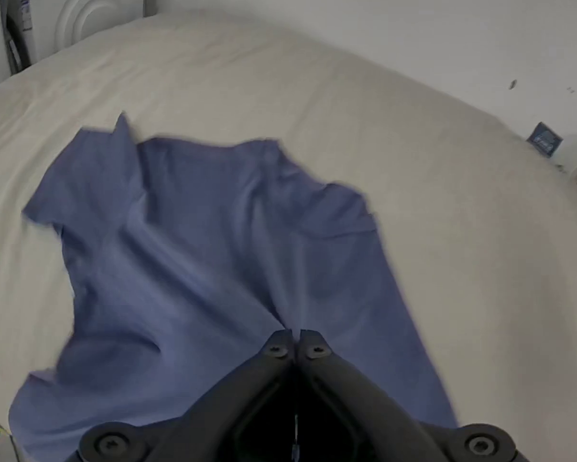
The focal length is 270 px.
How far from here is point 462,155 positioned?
50.4 cm

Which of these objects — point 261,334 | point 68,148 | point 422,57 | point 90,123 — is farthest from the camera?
point 422,57

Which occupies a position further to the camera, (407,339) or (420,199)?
(420,199)

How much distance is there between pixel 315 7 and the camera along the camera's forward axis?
77.7 centimetres

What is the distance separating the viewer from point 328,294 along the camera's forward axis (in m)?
0.262

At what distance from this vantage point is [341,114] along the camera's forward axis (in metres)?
0.466

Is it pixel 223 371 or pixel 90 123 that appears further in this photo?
pixel 90 123

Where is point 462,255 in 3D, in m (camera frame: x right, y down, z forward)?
(0.242, 0.037, 0.328)

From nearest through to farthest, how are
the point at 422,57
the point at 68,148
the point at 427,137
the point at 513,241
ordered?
1. the point at 68,148
2. the point at 513,241
3. the point at 427,137
4. the point at 422,57

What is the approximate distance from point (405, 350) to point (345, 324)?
70 millimetres

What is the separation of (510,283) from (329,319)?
12.05 inches

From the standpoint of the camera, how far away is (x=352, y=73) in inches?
25.20

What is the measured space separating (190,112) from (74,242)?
260 millimetres

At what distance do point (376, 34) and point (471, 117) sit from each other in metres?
0.463

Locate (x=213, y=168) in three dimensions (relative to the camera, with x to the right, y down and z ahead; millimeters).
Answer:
(-93, -76, 320)

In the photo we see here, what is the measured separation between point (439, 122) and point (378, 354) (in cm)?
60.1

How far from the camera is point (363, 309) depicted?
25.9 centimetres

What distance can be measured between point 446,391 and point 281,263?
223 millimetres

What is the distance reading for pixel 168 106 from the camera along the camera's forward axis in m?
0.375

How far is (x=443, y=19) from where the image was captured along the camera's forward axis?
2.155ft

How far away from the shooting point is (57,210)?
0.224m

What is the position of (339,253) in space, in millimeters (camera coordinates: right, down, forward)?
(55, 25, 291)

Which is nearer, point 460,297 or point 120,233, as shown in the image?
point 120,233
